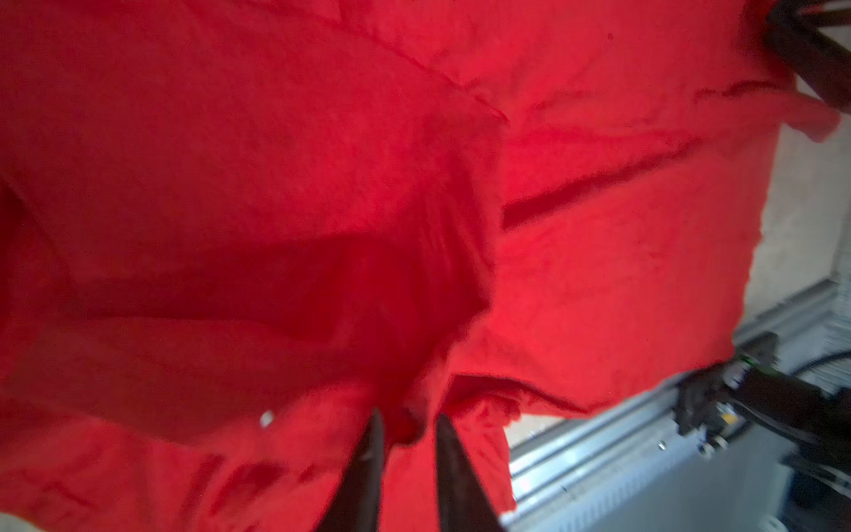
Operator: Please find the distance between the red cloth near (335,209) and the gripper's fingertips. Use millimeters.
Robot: 96 millimeters
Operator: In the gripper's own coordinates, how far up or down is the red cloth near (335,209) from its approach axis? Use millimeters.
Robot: 42 millimeters up
